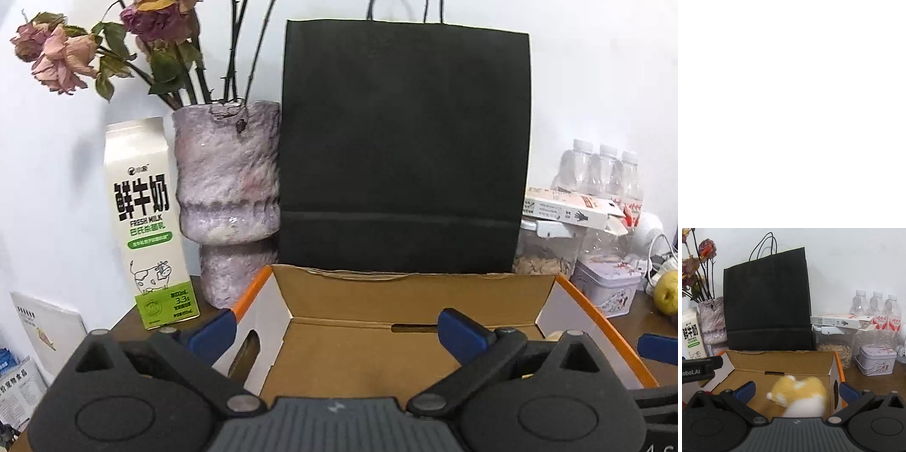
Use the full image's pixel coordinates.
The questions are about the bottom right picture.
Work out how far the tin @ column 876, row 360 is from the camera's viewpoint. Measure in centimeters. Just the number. 27
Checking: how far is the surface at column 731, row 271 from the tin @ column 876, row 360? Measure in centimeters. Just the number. 46
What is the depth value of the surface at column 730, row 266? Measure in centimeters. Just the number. 39
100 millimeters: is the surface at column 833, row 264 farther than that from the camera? Yep
